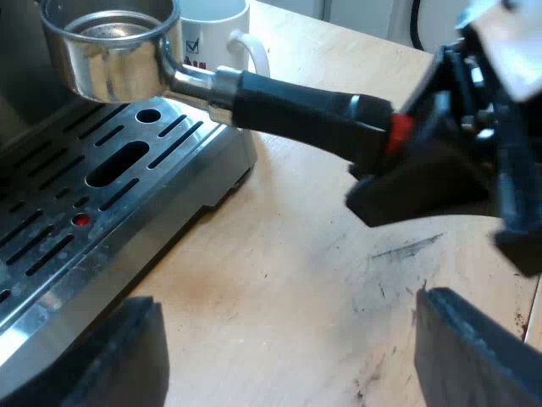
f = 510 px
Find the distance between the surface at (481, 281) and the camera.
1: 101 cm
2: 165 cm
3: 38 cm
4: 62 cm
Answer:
3
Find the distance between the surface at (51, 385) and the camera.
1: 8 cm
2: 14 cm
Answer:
1
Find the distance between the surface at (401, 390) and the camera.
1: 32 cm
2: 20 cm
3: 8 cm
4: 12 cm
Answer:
1
